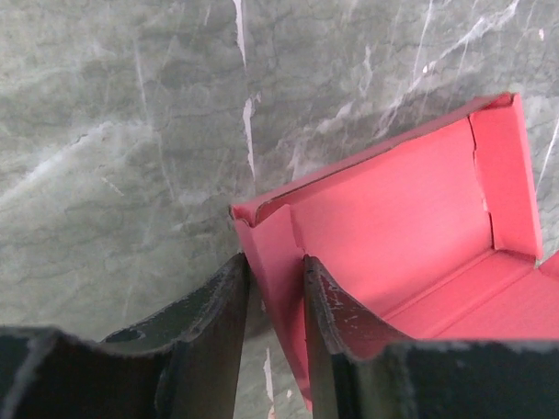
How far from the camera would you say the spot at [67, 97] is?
The camera is 0.124 meters from the spot at [67, 97].
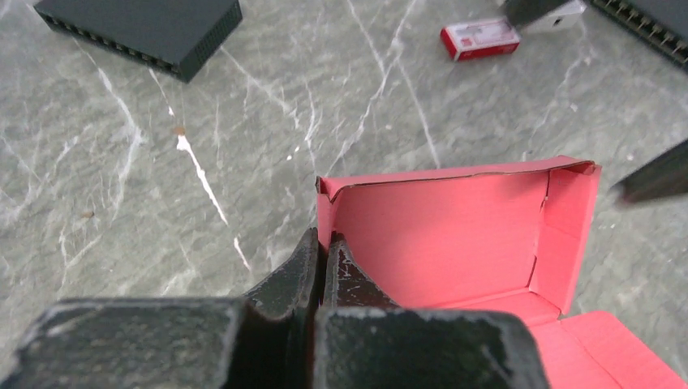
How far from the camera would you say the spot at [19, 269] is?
The camera is 0.245 meters from the spot at [19, 269].
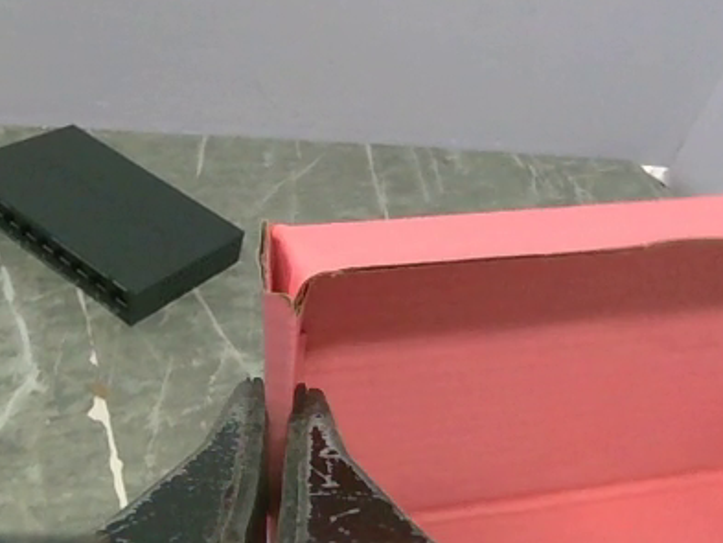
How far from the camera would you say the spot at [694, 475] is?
The camera is 0.192 meters from the spot at [694, 475].
